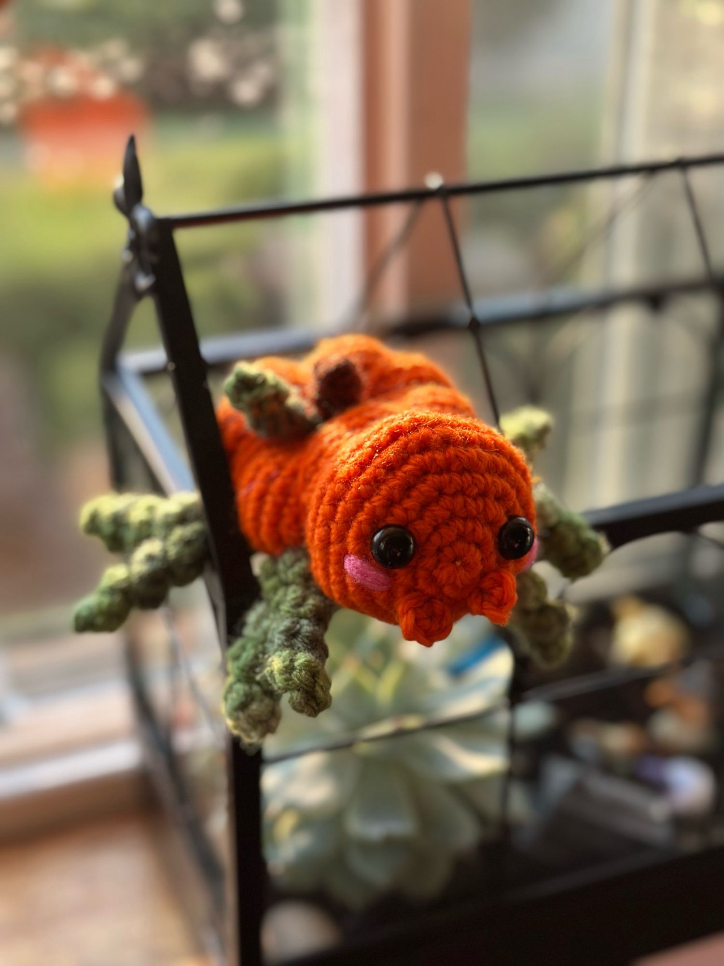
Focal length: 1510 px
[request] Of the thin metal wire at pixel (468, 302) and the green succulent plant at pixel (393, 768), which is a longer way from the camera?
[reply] the green succulent plant
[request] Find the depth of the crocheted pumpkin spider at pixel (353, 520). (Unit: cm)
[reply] about 27.0 centimeters
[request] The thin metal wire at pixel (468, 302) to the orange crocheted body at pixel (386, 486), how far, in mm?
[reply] about 88 millimeters
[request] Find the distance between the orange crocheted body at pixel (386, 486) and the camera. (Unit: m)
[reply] about 0.269 meters
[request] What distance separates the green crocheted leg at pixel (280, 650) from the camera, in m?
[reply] about 0.281 meters
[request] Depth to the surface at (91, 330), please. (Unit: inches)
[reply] about 21.6 inches
